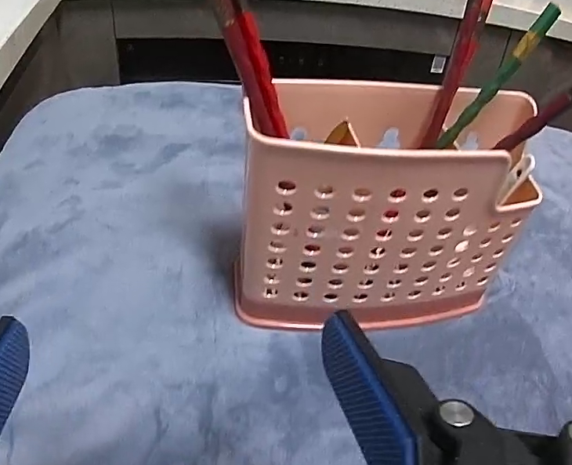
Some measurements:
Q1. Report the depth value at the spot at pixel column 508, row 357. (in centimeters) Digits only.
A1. 31.2

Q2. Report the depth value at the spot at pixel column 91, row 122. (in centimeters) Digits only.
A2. 44.4

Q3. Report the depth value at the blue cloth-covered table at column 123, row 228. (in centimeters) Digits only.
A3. 35.0

